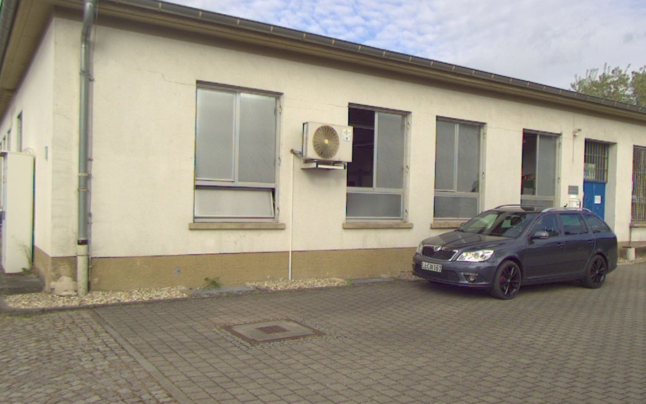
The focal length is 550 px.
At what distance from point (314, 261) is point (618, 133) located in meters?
10.8

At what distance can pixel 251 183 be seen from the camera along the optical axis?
9.84 m

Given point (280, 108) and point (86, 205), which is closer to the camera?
point (86, 205)

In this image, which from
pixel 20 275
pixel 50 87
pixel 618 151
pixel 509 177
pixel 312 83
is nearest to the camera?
pixel 50 87

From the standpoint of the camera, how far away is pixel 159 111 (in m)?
8.61

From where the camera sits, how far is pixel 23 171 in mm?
9581

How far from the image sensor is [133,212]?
842 cm

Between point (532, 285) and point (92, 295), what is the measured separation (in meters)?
7.36

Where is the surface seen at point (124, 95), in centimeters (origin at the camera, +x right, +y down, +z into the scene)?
(-303, -156, 835)

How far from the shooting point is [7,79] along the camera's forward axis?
43.3ft

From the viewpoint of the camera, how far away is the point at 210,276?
29.7ft

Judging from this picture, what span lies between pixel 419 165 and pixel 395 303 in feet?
14.5

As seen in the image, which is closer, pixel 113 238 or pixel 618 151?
pixel 113 238

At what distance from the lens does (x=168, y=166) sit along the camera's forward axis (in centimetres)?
872

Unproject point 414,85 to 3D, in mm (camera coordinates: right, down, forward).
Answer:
(1930, -2355, 11589)

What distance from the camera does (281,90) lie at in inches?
386

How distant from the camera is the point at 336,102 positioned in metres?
10.5

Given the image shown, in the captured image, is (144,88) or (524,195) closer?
(144,88)

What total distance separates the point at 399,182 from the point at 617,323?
528 centimetres

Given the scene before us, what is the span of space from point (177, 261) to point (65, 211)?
5.97 ft

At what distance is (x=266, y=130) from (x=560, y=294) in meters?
5.71

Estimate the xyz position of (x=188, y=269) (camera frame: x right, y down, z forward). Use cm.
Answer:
(-220, 105, 893)

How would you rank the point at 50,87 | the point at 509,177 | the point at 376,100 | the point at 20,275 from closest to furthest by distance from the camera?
the point at 50,87 < the point at 20,275 < the point at 376,100 < the point at 509,177
